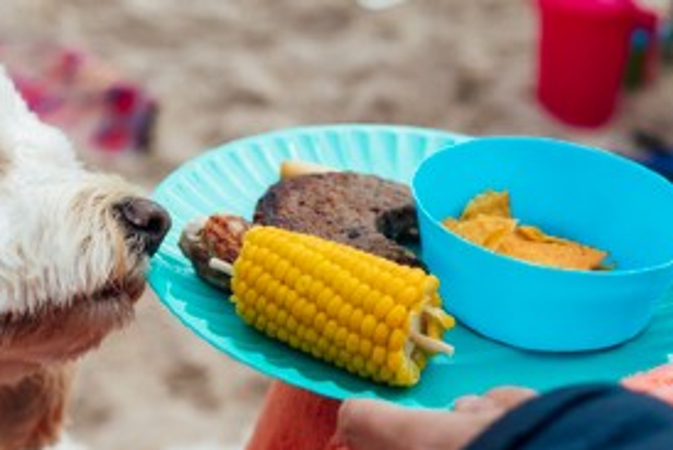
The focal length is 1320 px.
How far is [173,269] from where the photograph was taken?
1249 millimetres

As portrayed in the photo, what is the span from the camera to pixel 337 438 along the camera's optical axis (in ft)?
3.47

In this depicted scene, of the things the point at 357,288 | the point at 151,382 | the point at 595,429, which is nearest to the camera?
the point at 595,429

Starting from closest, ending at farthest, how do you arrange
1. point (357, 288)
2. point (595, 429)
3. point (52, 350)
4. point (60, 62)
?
point (595, 429)
point (357, 288)
point (52, 350)
point (60, 62)

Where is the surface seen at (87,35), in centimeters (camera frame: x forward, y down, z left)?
(346, -50, 66)

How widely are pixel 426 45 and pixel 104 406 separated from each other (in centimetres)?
157

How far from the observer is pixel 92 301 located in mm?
1278

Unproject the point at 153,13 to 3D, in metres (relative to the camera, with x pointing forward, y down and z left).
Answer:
(3.59, -0.58, 0.50)

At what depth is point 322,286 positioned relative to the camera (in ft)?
3.54

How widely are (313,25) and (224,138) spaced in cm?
66

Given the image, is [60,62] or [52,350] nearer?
[52,350]

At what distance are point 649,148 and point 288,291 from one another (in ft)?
6.73

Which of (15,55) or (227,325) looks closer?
(227,325)

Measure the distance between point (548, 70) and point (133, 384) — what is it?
128 centimetres

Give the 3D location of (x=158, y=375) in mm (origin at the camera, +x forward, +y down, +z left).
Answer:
(2361, 270, 321)

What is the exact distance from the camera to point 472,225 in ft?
3.95

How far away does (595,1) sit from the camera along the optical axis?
300 cm

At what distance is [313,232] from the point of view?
1.20m

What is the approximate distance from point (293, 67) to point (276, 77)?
7cm

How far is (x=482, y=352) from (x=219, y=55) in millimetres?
2342

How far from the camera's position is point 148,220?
4.17 feet

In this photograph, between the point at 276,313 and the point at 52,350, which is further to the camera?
the point at 52,350

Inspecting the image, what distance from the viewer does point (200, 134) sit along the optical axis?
3036 millimetres
